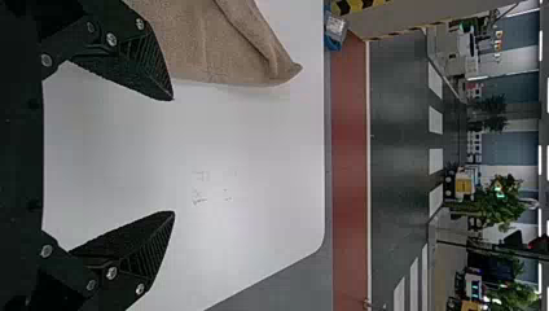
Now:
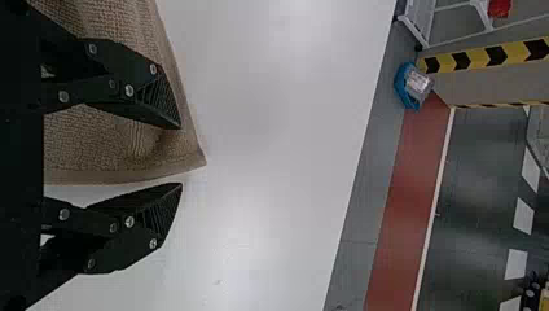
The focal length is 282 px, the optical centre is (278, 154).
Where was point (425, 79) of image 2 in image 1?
[340, 22]
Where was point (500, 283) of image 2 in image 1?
[427, 178]
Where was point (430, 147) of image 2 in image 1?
[355, 80]
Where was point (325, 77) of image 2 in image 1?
[298, 55]
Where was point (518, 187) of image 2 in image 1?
[428, 97]
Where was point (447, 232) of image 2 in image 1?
[381, 148]
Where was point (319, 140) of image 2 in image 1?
[303, 94]
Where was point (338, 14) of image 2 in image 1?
[296, 15]
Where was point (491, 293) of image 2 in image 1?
[422, 187]
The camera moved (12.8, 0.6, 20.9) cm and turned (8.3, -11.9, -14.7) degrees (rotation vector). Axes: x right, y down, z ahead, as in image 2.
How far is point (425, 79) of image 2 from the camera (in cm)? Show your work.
In image 1: (340, 22)
Lens distortion: small
Corrected for the turn = (340, 22) rotated by (-8.3, 11.9, 14.7) degrees = (428, 88)
Parallax in y = 88 − 79 = 9 px, too small to triangulate
Estimated depth ≈ 192.4 cm
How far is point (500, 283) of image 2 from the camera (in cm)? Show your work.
In image 1: (427, 178)
Lens distortion: small
Corrected for the turn = (427, 178) rotated by (-8.3, 11.9, 14.7) degrees = (500, 279)
Parallax in y = 279 − 283 = -4 px, too small to triangulate
Estimated depth ≈ 474.2 cm
